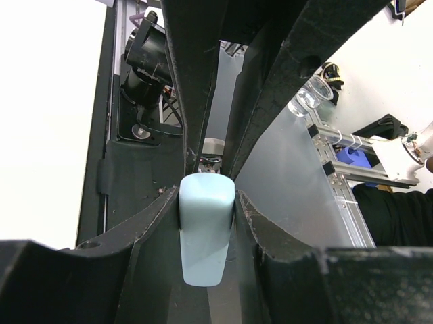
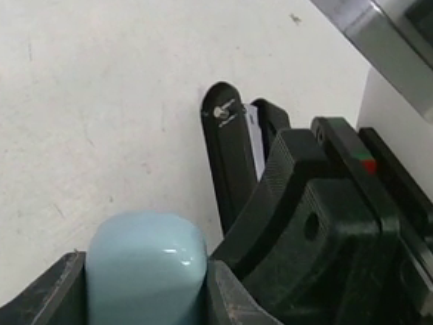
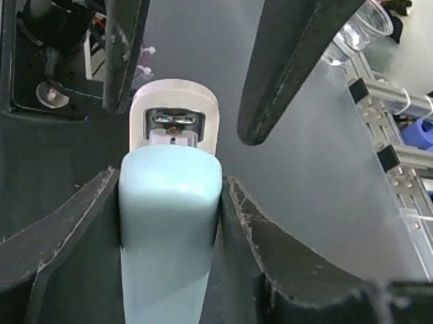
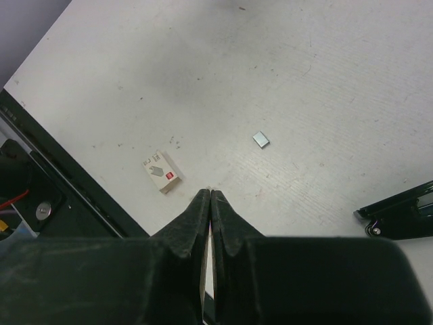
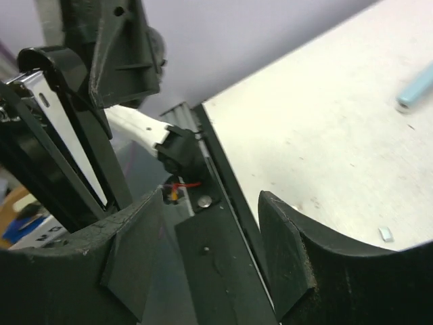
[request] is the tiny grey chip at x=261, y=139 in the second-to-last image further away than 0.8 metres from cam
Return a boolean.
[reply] false
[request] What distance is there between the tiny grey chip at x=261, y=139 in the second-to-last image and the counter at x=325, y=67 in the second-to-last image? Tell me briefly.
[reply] Around 0.122 metres, point to point.
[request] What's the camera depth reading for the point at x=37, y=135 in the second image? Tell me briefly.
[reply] I'd say 0.344 metres.
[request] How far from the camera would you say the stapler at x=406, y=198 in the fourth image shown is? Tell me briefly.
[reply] Close to 0.245 metres.
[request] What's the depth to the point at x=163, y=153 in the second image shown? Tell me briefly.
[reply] Its depth is about 0.392 metres.
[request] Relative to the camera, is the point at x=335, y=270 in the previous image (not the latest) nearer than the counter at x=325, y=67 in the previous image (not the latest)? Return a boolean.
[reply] true
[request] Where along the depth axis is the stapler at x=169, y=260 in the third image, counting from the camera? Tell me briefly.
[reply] 0.145 metres or so.
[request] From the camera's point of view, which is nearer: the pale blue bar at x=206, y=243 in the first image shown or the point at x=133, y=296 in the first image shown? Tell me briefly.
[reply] The point at x=133, y=296 in the first image shown is the nearer one.
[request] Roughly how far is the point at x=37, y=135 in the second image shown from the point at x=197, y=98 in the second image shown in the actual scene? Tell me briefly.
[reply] They're about 0.132 metres apart.
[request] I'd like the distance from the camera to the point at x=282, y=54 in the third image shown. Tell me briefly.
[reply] About 0.117 metres from the camera.
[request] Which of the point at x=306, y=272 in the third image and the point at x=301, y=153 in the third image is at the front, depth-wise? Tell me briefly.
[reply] The point at x=306, y=272 in the third image is closer to the camera.
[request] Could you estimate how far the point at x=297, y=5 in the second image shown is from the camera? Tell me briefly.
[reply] It's roughly 0.556 metres from the lens.
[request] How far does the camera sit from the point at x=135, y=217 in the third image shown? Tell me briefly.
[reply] Its depth is about 0.129 metres.
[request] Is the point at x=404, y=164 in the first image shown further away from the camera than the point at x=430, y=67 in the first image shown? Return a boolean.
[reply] false
